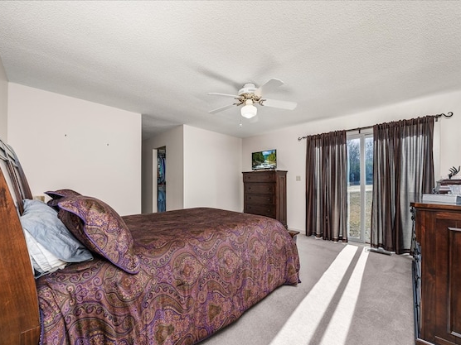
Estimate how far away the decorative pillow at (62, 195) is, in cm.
164.5
